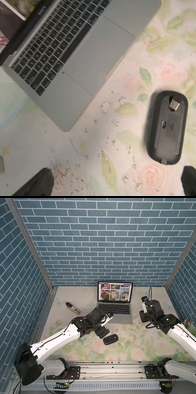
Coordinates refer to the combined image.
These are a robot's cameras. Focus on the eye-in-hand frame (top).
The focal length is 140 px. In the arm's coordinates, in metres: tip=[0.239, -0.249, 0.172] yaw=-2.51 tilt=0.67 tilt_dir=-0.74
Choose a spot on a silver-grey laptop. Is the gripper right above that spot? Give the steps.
Silver-grey laptop: at (95, 56)
Going straight down, the gripper lands at: (131, 137)
Gap right in the image ≈ -0.068 m
Gap up in the image ≈ 0.150 m
Image right, in the arm's axes = (cos(yaw), sin(yaw)) = (cos(-2.51), sin(-2.51)) = (-0.807, -0.590)
Image up, in the arm's axes = (-sin(yaw), cos(yaw)) = (0.590, -0.807)
Move = gap right × image right + gap up × image up = -0.068 × (-0.807, -0.590) + 0.150 × (0.590, -0.807) = (0.143, -0.081) m
Goal = tip + move = (0.239, -0.249) + (0.143, -0.081) = (0.382, -0.330) m
Length of the move = √(0.143² + (-0.081)²) = 0.164 m
Lined up (within 0.02 m)? 0.164 ≥ 0.02, so no
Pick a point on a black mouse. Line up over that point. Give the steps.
Black mouse: at (167, 128)
Going straight down, the gripper lands at: (131, 137)
Gap right in the image ≈ 0.062 m
Gap up in the image ≈ 0.018 m
Image right, in the arm's axes = (cos(yaw), sin(yaw)) = (cos(-2.51), sin(-2.51)) = (-0.807, -0.590)
Image up, in the arm's axes = (-sin(yaw), cos(yaw)) = (0.590, -0.807)
Move = gap right × image right + gap up × image up = 0.062 × (-0.807, -0.590) + 0.018 × (0.590, -0.807) = (-0.039, -0.051) m
Goal = tip + move = (0.239, -0.249) + (-0.039, -0.051) = (0.200, -0.300) m
Length of the move = √((-0.039)² + (-0.051)²) = 0.064 m
Lined up before the move (within 0.02 m)? 0.064 ≥ 0.02, so no
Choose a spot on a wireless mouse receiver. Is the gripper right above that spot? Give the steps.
Wireless mouse receiver: at (174, 104)
Going straight down, the gripper lands at: (131, 137)
Gap right in the image ≈ 0.075 m
Gap up in the image ≈ 0.053 m
Image right, in the arm's axes = (cos(yaw), sin(yaw)) = (cos(-2.51), sin(-2.51)) = (-0.807, -0.590)
Image up, in the arm's axes = (-sin(yaw), cos(yaw)) = (0.590, -0.807)
Move = gap right × image right + gap up × image up = 0.075 × (-0.807, -0.590) + 0.053 × (0.590, -0.807) = (-0.029, -0.087) m
Goal = tip + move = (0.239, -0.249) + (-0.029, -0.087) = (0.210, -0.336) m
Length of the move = √((-0.029)² + (-0.087)²) = 0.092 m
Lined up (within 0.02 m)? 0.092 ≥ 0.02, so no
